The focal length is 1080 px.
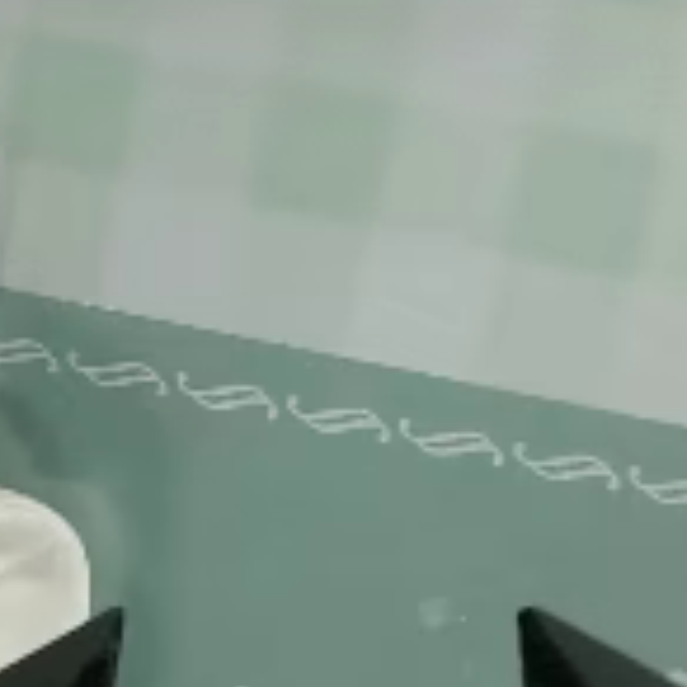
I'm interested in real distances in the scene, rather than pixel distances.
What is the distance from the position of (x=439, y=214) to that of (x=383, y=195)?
18 mm

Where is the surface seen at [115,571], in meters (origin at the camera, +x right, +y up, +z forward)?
(-0.071, -0.071, 0.331)

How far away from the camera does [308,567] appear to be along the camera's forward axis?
328mm

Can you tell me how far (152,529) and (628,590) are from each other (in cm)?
14.6

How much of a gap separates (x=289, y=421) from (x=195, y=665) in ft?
0.269

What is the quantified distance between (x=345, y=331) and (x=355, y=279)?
0.052 ft

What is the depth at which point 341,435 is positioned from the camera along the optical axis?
32.9 centimetres

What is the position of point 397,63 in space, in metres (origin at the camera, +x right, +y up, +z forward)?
(0.016, 0.084, 0.333)

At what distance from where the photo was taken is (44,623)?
33.0 cm

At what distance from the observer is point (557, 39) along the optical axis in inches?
13.00

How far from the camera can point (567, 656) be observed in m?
0.167

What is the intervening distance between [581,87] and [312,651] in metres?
0.188

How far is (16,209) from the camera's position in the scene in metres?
0.339

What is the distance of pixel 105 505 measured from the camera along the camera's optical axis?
13.09 inches

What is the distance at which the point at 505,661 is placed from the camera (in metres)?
0.323

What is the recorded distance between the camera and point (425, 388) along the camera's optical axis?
0.328 meters

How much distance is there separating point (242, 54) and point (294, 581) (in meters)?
0.162

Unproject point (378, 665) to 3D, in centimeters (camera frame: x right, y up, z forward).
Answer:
(1.1, -9.9, 32.5)
